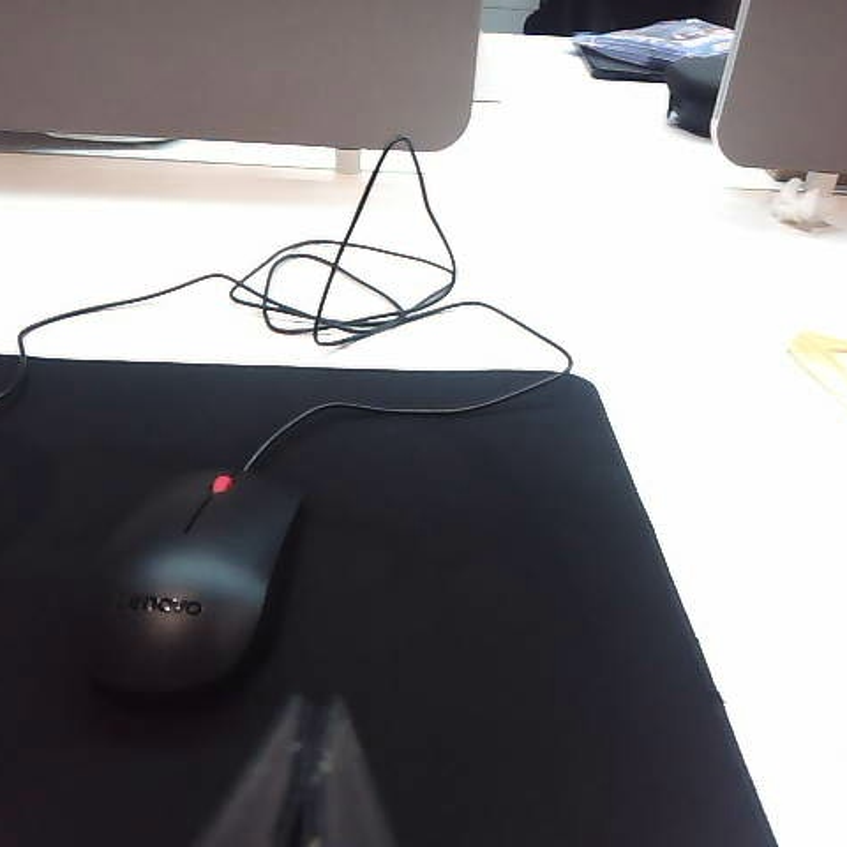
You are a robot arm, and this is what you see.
The lateral correction needed for the mouse is to the left.
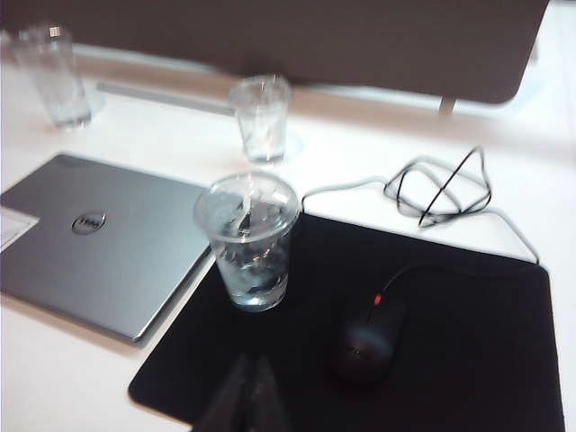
The lateral correction needed for the mouse is to the right.
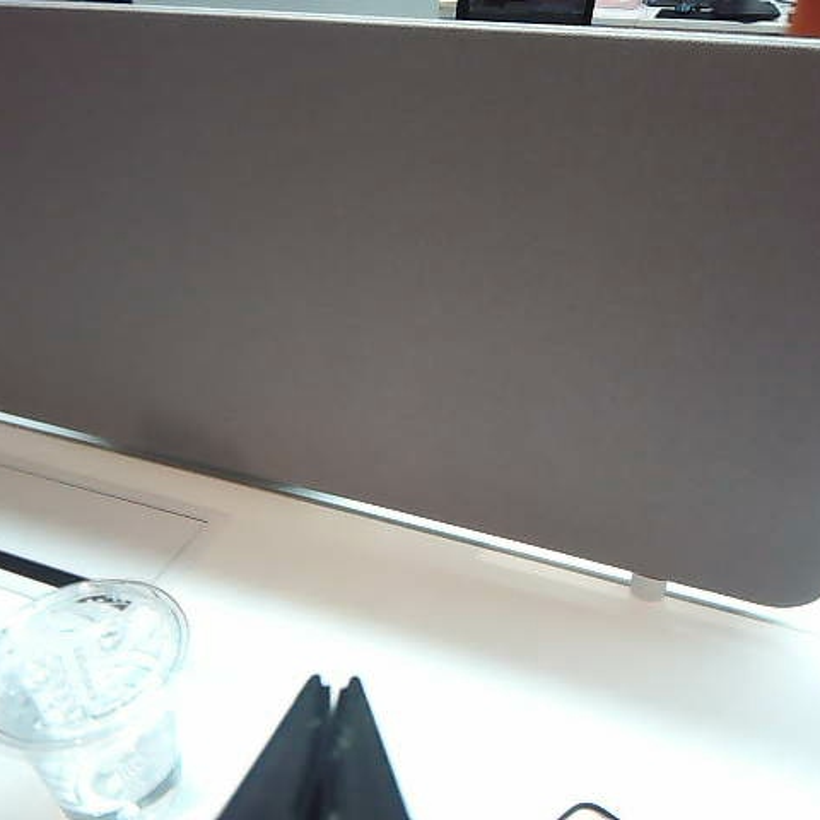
The lateral correction needed for the smaller cup at pixel (69, 684) is to the left.
